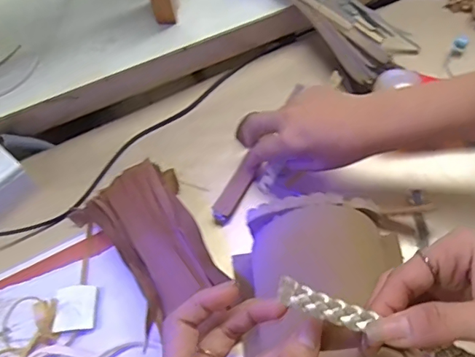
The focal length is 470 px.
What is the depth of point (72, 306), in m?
0.428
